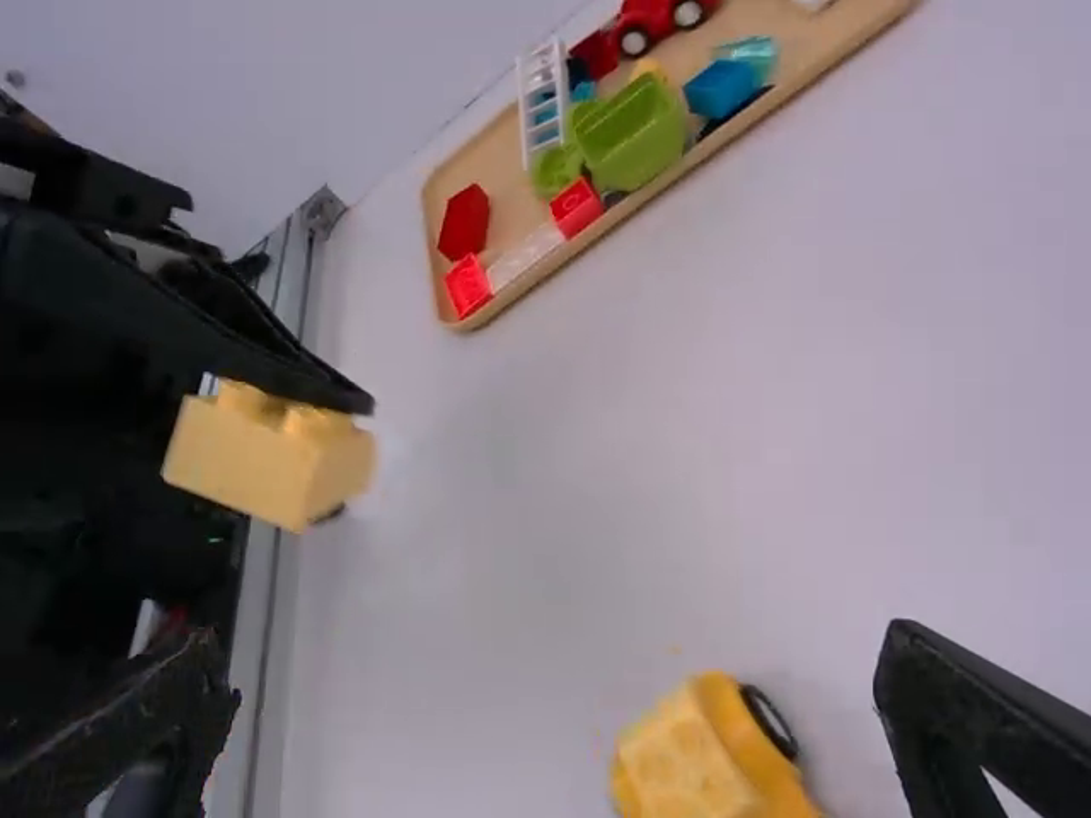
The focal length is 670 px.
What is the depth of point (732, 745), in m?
0.203
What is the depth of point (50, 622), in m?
0.372
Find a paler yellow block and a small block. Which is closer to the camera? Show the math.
Paler yellow block: at (278, 460), depth ≈ 13.8 cm
Small block: at (577, 205), depth ≈ 42.8 cm
Depths: 13.8 < 42.8
Closer to the camera: paler yellow block
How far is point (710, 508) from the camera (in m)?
0.291
